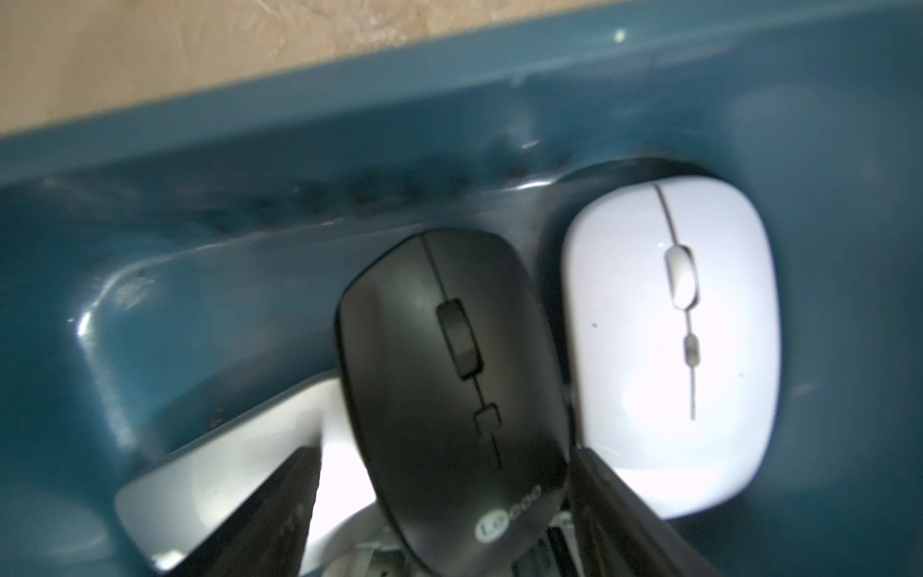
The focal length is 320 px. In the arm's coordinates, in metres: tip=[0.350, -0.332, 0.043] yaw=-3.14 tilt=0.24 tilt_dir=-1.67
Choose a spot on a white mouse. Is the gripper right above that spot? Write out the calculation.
White mouse: pixel (671, 301)
Spot straight below the gripper: (446, 462)
Gap right in the picture ≈ 0.058 m
Gap up in the picture ≈ 0.047 m
Picture right, in the arm's axes = (cos(yaw), sin(yaw)) = (cos(-3.14), sin(-3.14)) = (-1.000, -0.002)
Picture up, in the arm's axes = (-sin(yaw), cos(yaw)) = (0.002, -1.000)
Move = gap right × picture right + gap up × picture up = 0.058 × (-1.000, -0.002) + 0.047 × (0.002, -1.000) = (-0.058, -0.047) m
New position = tip + move = (0.350, -0.332) + (-0.058, -0.047) = (0.292, -0.379) m
Distance to move = √((-0.058)² + (-0.047)²) = 0.075 m
Lined up (within 0.02 m)? 0.075 ≥ 0.02, so no
